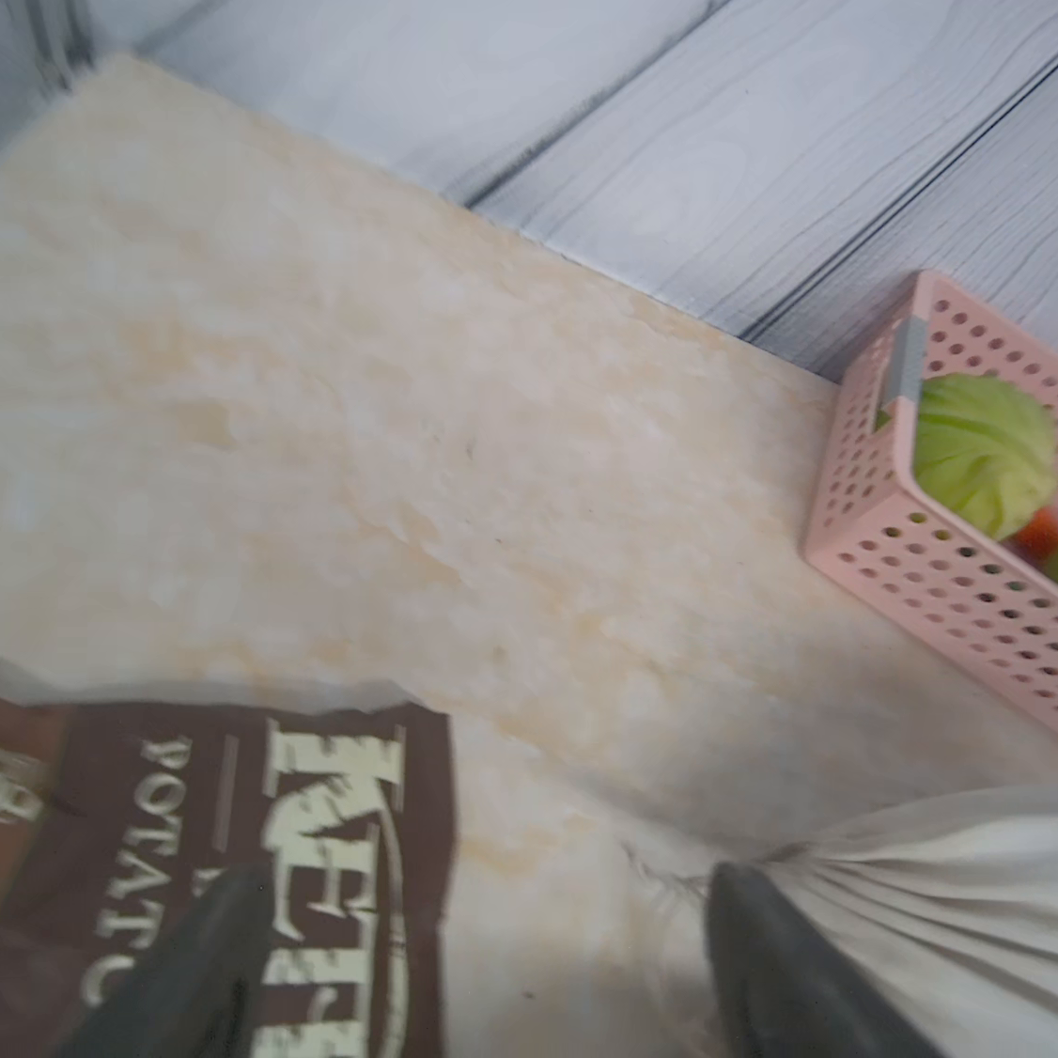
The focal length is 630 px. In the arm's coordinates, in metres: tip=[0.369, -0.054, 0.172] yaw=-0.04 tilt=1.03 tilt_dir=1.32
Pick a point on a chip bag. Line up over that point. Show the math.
Chip bag: pixel (173, 856)
Going straight down, the gripper lands at: (334, 904)
Gap right in the picture ≈ -0.049 m
Gap up in the picture ≈ 0.011 m
Picture right, in the arm's axes = (cos(yaw), sin(yaw)) = (cos(-0.04), sin(-0.04)) = (0.999, -0.040)
Picture up, in the arm's axes = (-sin(yaw), cos(yaw)) = (0.040, 0.999)
Move = gap right * picture right + gap up * picture up = -0.049 * (0.999, -0.040) + 0.011 * (0.040, 0.999) = (-0.049, 0.013) m
Goal = tip + move = (0.369, -0.054) + (-0.049, 0.013) = (0.320, -0.041) m
Length of the move = sqrt((-0.049)^2 + 0.013^2) = 0.051 m
Lined up to begin with (within 0.02 m)? 0.051 >= 0.02, so no
